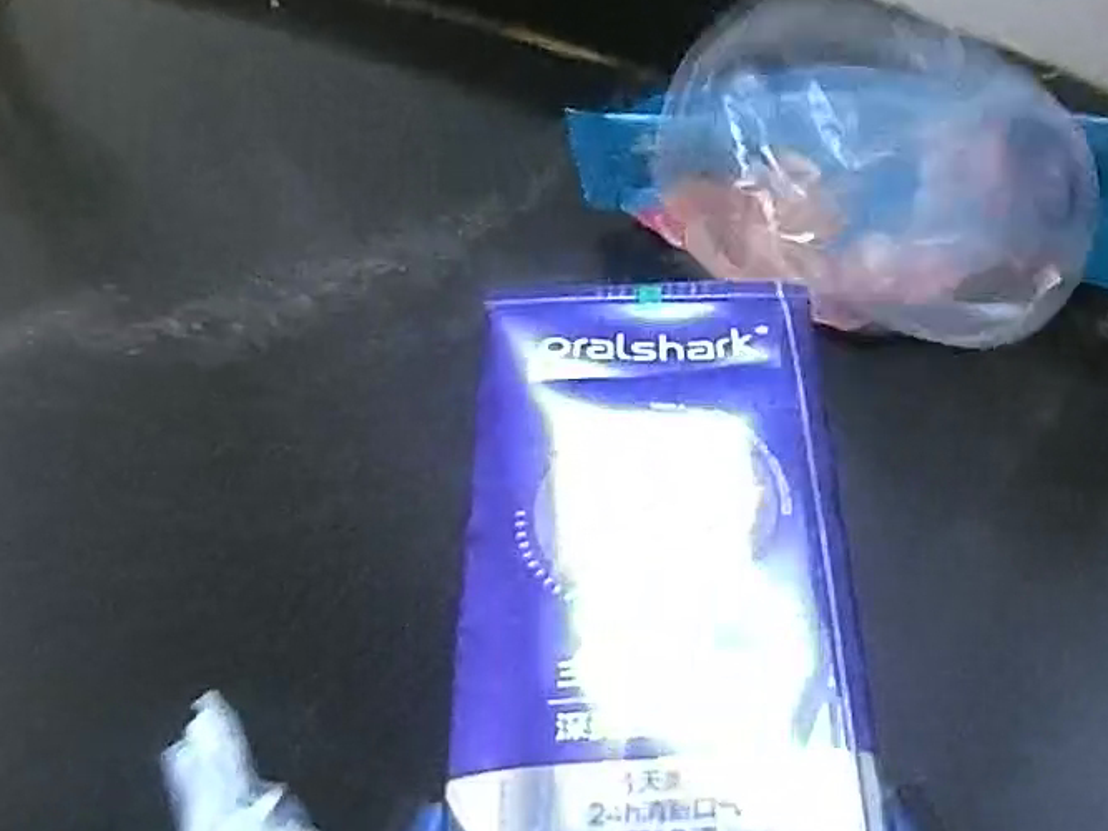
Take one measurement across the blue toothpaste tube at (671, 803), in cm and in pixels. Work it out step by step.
Actual span: about 4.8 cm
Opposite edges: (447, 803), (874, 803)
Span in the image = 874 - 447 = 427 px
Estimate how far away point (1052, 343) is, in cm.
22.6
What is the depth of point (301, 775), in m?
0.197
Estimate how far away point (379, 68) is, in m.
0.301
